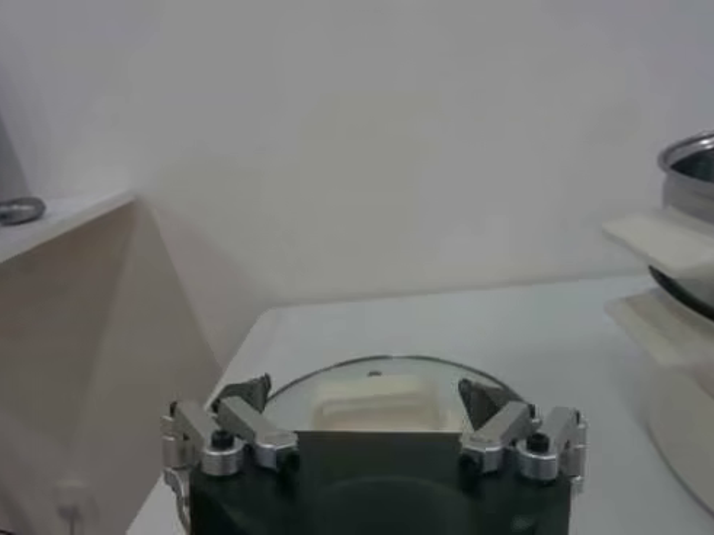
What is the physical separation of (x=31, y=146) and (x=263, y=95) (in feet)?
1.151

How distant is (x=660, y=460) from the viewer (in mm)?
342

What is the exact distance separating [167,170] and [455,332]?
438mm

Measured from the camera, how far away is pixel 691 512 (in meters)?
0.301

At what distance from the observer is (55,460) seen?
873 millimetres

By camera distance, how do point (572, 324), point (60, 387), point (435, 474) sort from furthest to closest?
point (60, 387) → point (572, 324) → point (435, 474)

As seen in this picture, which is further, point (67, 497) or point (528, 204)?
point (67, 497)

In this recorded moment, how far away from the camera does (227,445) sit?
0.491 ft

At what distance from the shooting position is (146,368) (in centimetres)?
77.3

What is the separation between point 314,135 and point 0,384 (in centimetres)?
71.8

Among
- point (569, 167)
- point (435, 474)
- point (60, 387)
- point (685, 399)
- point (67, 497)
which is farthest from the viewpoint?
point (67, 497)

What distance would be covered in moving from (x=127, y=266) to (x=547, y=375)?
1.949ft

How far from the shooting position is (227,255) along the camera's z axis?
685 millimetres

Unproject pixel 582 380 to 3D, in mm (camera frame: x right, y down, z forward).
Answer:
(207, 104, 442)

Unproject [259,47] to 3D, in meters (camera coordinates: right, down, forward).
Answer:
(-0.120, -0.270, 0.588)

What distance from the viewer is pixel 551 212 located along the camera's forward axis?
616 millimetres

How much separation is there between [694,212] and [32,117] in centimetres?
76.2

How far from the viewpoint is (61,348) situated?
0.779 metres

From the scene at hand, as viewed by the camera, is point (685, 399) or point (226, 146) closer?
point (685, 399)

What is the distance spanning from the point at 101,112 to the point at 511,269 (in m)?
0.589

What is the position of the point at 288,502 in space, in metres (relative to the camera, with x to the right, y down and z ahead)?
(-0.019, 0.066, 0.132)

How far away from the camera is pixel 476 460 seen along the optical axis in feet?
0.486
